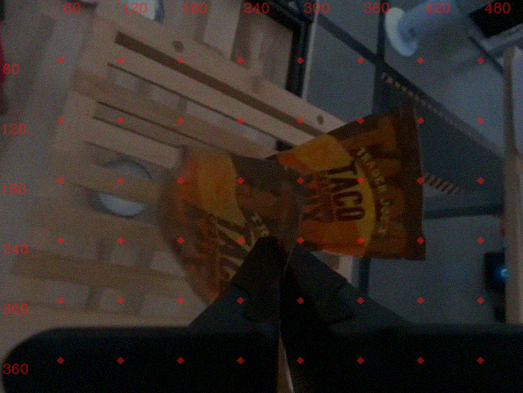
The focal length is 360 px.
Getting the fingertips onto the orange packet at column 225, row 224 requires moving 1.5 centimetres left, 0.0 centimetres up and 2.3 centimetres forward.
